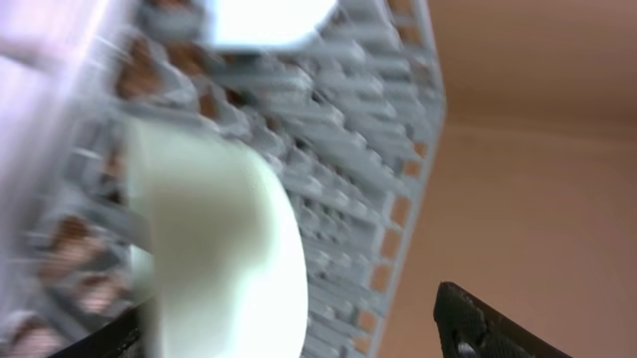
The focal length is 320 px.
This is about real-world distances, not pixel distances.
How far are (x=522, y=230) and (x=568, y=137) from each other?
0.621 feet

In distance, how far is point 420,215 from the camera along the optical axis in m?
0.66

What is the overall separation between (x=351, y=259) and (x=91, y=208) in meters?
0.40

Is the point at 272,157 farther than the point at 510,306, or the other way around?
the point at 510,306

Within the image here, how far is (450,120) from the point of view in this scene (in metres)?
0.68

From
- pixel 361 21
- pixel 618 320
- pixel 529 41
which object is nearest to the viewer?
pixel 361 21

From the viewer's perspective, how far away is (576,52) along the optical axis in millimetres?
406

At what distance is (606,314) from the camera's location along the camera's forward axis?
19.73 inches

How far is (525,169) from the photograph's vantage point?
0.60 metres

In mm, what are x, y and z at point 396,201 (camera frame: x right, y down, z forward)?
(131, 37, 521)

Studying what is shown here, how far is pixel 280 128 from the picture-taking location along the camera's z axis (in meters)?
0.31

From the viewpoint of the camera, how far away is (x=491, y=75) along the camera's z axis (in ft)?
1.65

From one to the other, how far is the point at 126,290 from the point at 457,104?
0.61 m

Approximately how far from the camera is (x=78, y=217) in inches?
7.04

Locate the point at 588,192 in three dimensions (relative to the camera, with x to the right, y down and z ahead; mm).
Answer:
(473, 25, 553)

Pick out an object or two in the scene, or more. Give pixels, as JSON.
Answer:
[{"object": "pegs", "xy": [343, 138]}]

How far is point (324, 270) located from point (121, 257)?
0.30 meters

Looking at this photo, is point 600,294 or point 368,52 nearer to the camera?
point 368,52
